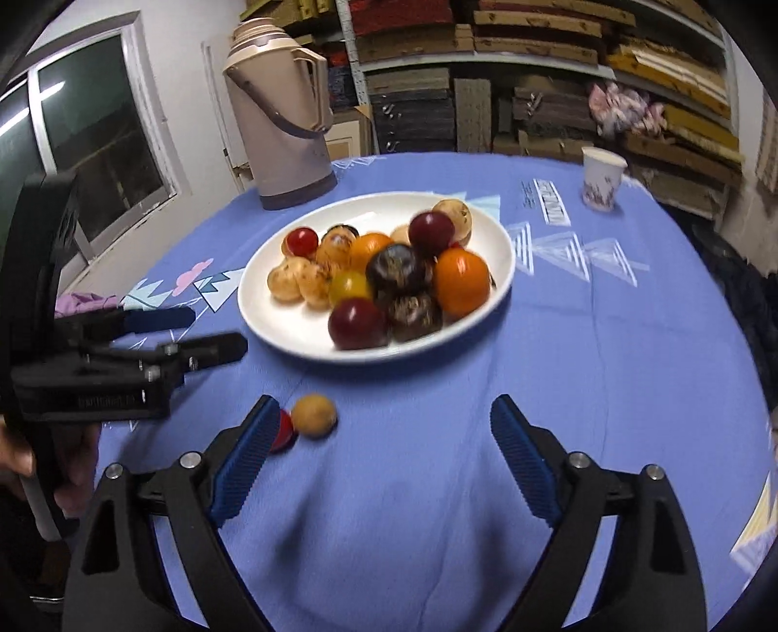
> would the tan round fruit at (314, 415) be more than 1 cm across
Yes
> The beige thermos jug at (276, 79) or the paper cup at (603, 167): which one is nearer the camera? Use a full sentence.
For the beige thermos jug at (276, 79) versus the paper cup at (603, 167), closer to the camera is the paper cup.
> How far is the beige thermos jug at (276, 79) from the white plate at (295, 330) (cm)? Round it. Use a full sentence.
Measured in 3D, the distance from the beige thermos jug at (276, 79) to the white plate at (295, 330) is 42 cm.
